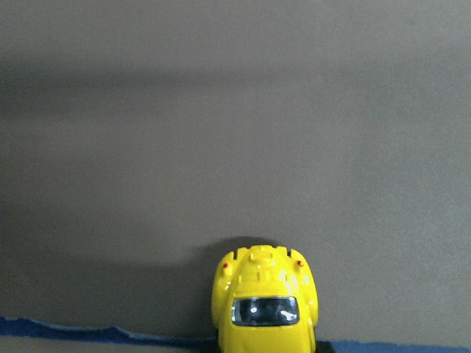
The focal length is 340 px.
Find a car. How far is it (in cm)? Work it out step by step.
Location: (263, 301)
Endpoints: (212, 298), (316, 298)
Size in the image = 316 - 212 = 104 px
Actual size ≈ 4.5 cm
Depth = focal length × actual size / size in the image = 340 × 4.5 / 104 = 14.7 cm
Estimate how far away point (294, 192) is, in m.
0.172
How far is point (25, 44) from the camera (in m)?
0.179
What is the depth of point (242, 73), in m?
0.173
